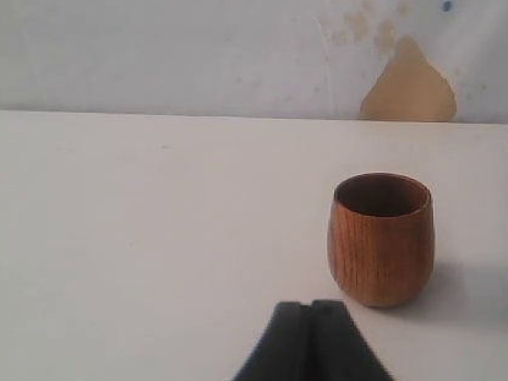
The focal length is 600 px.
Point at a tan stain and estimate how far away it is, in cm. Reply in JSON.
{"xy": [411, 91], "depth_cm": 68.3}
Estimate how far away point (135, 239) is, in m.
0.50
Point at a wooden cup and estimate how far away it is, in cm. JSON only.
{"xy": [381, 224], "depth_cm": 39.1}
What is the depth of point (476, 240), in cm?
49.5
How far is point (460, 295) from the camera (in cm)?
43.3
